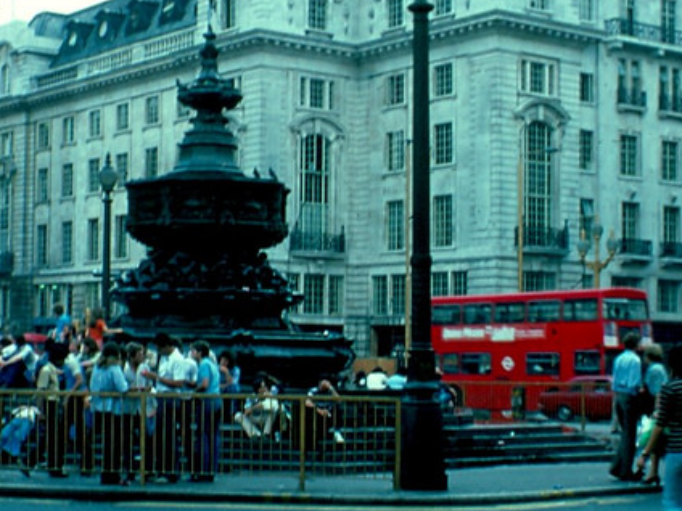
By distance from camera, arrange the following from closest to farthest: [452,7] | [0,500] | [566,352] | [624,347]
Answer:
[0,500] → [624,347] → [566,352] → [452,7]

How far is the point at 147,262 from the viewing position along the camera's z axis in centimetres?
2658

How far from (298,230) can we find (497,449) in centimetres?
5309

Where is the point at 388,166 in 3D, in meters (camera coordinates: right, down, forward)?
(2.08, -3.94, 79.23)

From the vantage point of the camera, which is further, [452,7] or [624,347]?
[452,7]

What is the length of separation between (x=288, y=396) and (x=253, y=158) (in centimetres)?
5864

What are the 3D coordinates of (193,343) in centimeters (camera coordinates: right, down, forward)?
(-202, 121, 2462)

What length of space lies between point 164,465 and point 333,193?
59897 millimetres

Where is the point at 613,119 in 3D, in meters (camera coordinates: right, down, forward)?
(11.72, -5.89, 78.25)

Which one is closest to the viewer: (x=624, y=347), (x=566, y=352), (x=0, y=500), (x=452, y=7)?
(x=0, y=500)

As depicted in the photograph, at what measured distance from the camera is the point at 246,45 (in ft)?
254

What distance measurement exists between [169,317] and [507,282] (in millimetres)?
47660

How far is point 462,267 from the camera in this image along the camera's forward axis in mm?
74809

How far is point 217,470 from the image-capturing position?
21109 millimetres

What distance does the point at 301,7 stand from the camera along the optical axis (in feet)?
259

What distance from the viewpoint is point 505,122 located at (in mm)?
73772

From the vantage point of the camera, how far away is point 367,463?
69.4 feet

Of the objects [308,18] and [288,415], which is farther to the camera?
[308,18]

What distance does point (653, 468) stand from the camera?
884 inches

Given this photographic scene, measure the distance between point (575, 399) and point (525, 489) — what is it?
21.6 m

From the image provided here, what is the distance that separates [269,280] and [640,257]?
5318 cm

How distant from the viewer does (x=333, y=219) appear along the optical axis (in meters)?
80.2

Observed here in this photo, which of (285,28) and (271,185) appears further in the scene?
(285,28)
